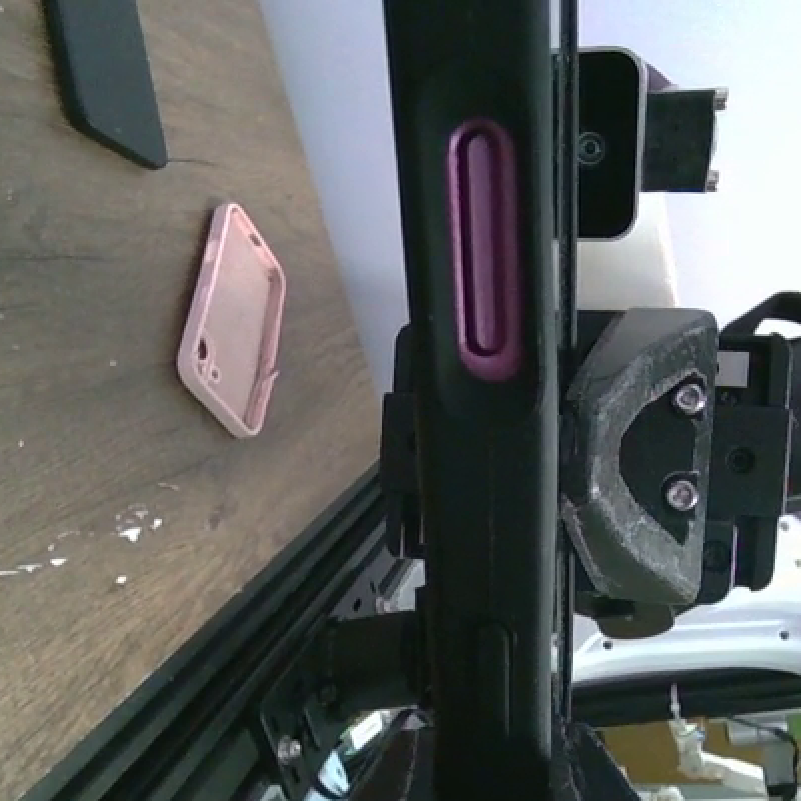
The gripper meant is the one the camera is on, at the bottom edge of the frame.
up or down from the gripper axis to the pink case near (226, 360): down
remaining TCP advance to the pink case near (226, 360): 40.1 centimeters
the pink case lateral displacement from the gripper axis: left: 16.2 centimeters
